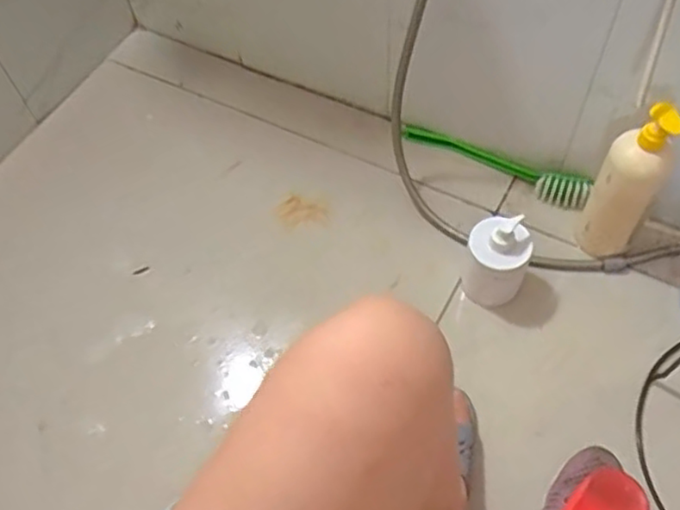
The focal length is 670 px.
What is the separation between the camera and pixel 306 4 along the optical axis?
4.071ft

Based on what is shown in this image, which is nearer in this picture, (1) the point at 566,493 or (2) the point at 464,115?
(1) the point at 566,493

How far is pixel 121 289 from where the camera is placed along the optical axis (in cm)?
100.7

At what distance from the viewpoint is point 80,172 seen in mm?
1134

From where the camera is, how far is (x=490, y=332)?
3.136 feet

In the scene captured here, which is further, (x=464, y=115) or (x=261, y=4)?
(x=261, y=4)

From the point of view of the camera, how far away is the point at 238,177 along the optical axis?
1.114 meters

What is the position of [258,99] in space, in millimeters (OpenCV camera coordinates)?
(-145, -275, 1195)

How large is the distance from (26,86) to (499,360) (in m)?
0.921

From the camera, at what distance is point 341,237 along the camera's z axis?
105.7 centimetres

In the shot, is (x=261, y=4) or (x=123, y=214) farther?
(x=261, y=4)

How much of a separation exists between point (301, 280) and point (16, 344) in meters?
0.418

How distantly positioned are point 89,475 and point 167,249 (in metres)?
0.340

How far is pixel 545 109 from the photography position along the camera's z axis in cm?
99.3

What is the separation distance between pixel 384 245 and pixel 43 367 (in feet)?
1.704

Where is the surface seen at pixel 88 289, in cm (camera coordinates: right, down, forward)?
(-37.8, 5.2, 101.2)

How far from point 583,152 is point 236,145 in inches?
21.86

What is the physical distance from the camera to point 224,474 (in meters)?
0.413

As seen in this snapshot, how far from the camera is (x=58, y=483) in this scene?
872 millimetres

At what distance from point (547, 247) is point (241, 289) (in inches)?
18.08

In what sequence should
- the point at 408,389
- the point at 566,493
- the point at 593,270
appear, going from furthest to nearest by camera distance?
the point at 593,270 > the point at 566,493 > the point at 408,389

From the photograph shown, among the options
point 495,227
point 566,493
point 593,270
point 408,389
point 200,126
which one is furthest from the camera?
point 200,126

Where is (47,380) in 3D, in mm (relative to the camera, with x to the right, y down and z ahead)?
(-402, 173, 928)
